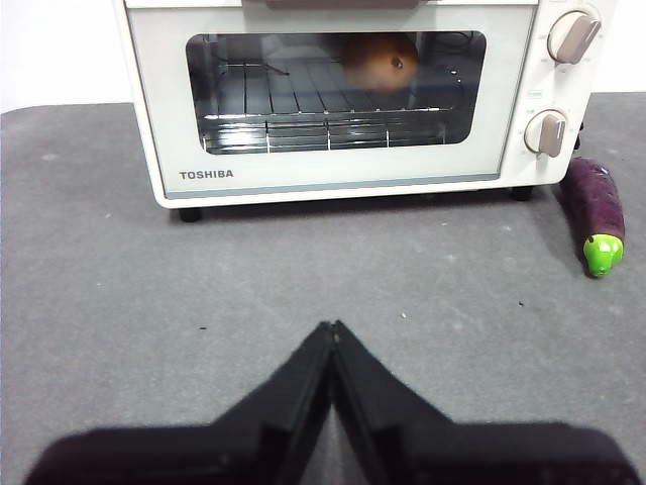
With depth held fixed, what translation aligns the gripper with the oven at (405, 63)? 2.2 inches to the right / 3.0 inches up.
Estimate how much forward motion is left before the fingertips draw even with the oven. ~10.5 inches.
